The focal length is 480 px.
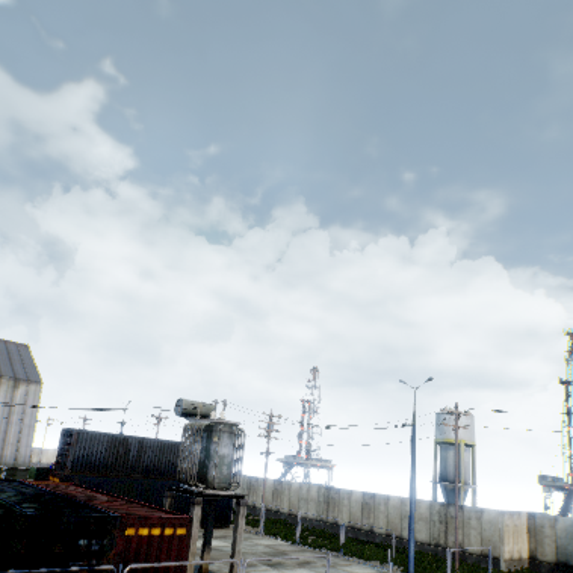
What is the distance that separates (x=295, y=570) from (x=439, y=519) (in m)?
14.0

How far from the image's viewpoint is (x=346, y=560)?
2682cm

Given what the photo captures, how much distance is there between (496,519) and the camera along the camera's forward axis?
2941cm

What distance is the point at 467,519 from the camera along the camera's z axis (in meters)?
30.7

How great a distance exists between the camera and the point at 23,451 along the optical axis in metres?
48.9

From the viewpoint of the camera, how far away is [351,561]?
26.5 metres

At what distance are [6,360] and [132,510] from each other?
4800cm

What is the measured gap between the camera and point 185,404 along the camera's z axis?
20.9m

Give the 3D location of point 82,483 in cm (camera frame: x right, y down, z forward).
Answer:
(-1274, 1243, 2843)

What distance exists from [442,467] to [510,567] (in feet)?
77.7

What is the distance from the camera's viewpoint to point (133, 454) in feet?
110

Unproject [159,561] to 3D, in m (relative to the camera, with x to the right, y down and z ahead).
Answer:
(-4.03, 8.80, 14.24)

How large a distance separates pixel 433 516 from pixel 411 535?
34.4 feet

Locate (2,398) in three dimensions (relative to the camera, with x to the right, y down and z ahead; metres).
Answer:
(-30.65, 12.41, 49.90)

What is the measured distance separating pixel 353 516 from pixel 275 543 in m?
9.55

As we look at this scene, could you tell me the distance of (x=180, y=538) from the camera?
14895mm

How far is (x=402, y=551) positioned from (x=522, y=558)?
24.8ft

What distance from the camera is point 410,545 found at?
23219 mm
